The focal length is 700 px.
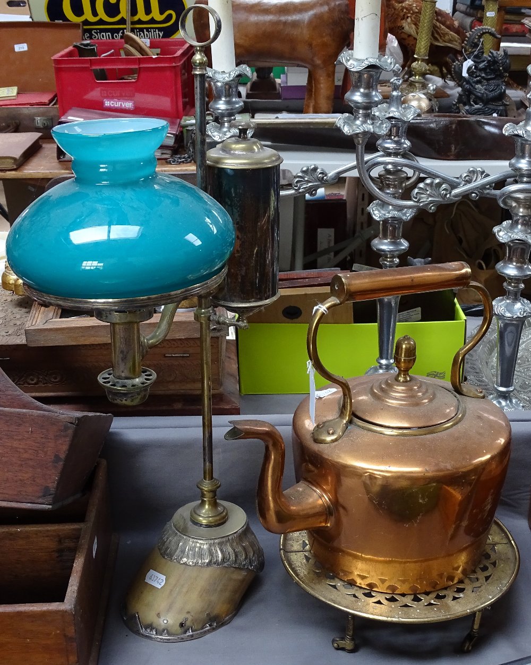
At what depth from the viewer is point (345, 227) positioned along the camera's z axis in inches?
72.9

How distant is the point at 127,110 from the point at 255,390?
30.1 inches

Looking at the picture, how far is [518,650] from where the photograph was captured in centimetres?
67

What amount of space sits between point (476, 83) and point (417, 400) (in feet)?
3.23

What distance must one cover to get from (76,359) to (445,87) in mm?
1300

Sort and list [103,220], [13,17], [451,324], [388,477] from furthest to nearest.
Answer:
1. [13,17]
2. [451,324]
3. [388,477]
4. [103,220]

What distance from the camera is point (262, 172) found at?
0.65m

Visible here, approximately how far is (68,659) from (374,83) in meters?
0.64

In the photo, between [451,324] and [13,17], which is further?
[13,17]

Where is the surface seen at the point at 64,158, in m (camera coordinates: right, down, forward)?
(-0.44, -0.38, 1.52)

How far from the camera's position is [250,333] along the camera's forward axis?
118cm

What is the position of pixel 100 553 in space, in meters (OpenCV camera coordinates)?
(-0.17, 0.23, 0.74)

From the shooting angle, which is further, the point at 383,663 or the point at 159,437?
the point at 159,437

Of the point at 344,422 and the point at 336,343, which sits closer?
the point at 344,422

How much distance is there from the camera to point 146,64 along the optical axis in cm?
153

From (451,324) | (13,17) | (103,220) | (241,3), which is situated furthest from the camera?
(13,17)

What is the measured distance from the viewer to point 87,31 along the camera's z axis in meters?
2.64

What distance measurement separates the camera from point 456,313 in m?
1.23

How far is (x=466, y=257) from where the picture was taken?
1.79m

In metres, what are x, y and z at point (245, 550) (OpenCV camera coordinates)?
(-0.02, 0.23, 0.73)

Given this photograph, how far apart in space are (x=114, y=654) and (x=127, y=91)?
48.8 inches

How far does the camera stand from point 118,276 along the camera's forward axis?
47cm

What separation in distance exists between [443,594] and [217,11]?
0.62 metres
